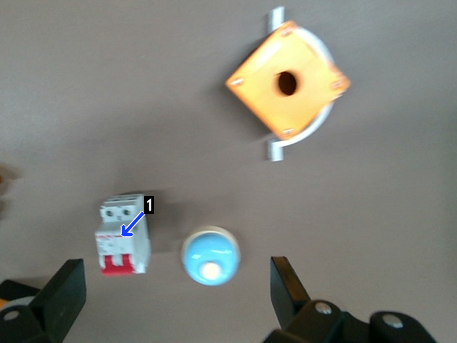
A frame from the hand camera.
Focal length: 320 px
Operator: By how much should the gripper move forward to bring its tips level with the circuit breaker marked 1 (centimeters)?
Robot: I'd say 13.7 cm.
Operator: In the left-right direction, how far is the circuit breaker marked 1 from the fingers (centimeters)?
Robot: Roughly 6.0 cm left.
